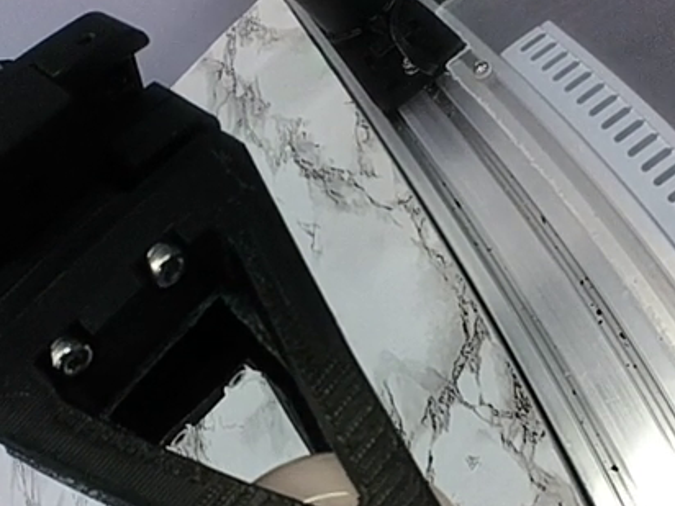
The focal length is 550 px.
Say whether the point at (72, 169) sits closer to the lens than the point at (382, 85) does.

Yes

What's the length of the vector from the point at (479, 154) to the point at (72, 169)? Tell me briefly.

Roughly 23.9 centimetres in a straight line.

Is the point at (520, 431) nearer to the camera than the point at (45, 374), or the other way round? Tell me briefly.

The nearer one is the point at (45, 374).

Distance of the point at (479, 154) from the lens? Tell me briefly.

The camera is 29.0 centimetres from the point at (479, 154).

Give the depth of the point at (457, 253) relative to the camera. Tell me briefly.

That's 27.7 centimetres.

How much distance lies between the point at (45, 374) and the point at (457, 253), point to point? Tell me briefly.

Looks like 22.9 centimetres.

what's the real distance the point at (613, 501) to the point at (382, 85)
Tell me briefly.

I get 27.1 centimetres.

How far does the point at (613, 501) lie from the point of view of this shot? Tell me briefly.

The camera is 18.6 centimetres from the point at (613, 501).

